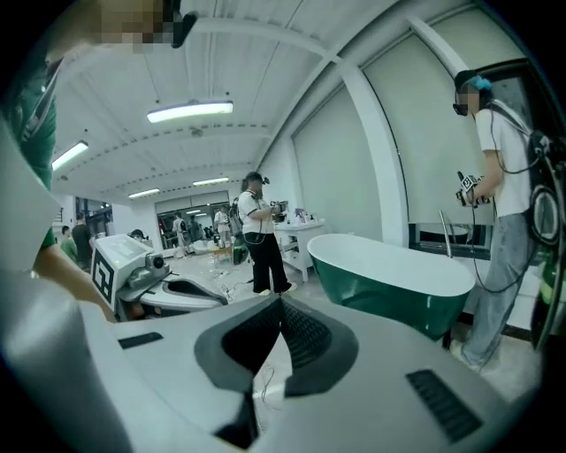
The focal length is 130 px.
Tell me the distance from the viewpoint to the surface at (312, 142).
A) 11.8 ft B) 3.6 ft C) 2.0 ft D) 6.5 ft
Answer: D
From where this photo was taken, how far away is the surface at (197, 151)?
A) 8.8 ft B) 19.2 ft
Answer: A
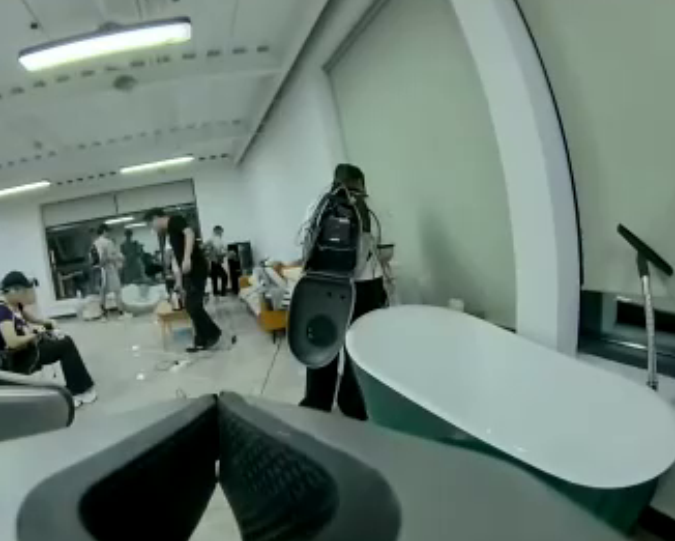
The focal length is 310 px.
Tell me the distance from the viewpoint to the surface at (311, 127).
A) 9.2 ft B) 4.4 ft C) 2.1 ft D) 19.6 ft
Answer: A
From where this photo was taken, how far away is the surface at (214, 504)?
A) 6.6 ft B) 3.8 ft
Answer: B
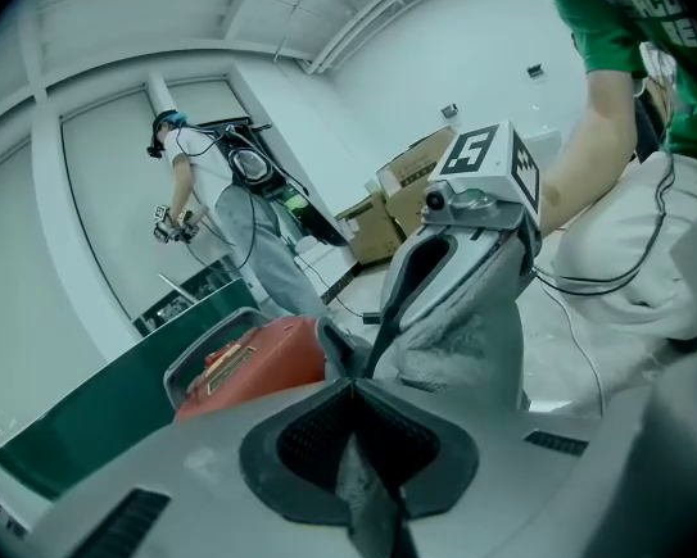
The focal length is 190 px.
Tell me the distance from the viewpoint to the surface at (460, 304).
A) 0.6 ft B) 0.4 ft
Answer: B
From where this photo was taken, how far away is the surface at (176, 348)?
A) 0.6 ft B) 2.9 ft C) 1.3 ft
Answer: C
